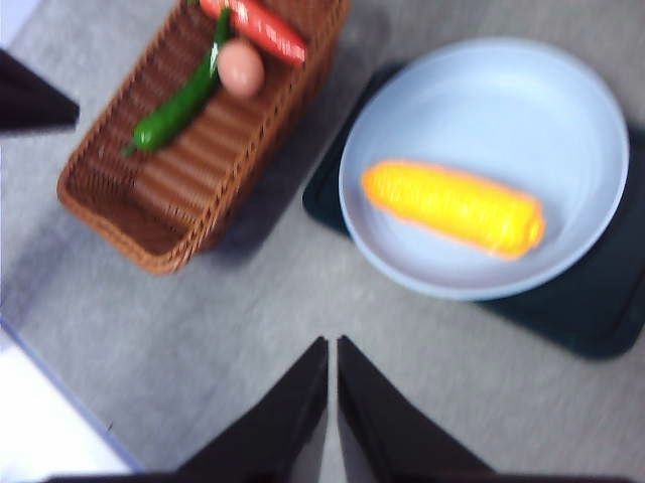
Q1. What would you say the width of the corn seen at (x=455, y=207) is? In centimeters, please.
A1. approximately 4.6 cm

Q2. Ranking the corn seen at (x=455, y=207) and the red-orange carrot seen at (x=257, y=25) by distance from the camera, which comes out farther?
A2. the red-orange carrot

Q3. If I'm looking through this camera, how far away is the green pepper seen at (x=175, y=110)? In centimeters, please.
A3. approximately 45.6 cm

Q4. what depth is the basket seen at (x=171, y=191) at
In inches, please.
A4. approximately 18.0 in

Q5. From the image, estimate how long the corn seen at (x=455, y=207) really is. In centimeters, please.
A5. approximately 13.2 cm

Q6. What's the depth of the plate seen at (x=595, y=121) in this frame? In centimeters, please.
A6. approximately 31.8 cm

